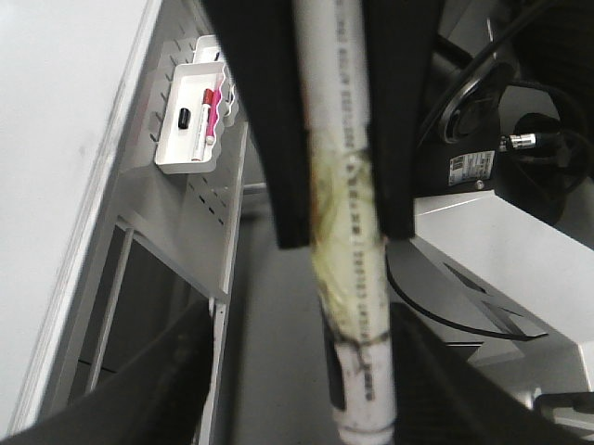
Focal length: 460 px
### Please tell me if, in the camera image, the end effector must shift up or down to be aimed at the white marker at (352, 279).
up

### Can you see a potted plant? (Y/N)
N

